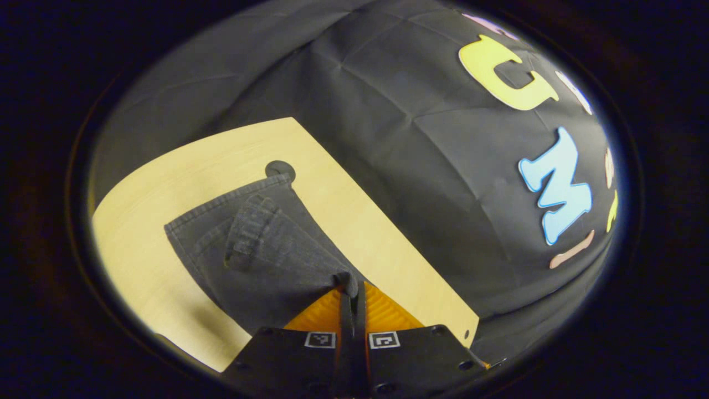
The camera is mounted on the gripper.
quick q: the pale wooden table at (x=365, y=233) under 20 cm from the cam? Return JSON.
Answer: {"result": false}
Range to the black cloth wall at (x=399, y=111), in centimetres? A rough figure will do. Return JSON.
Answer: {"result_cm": 49}
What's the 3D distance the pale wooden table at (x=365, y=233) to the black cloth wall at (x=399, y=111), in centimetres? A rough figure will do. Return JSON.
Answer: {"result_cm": 44}
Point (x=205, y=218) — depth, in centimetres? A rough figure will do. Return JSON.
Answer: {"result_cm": 18}
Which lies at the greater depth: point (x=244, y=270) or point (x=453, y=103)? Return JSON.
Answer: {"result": "point (x=453, y=103)"}
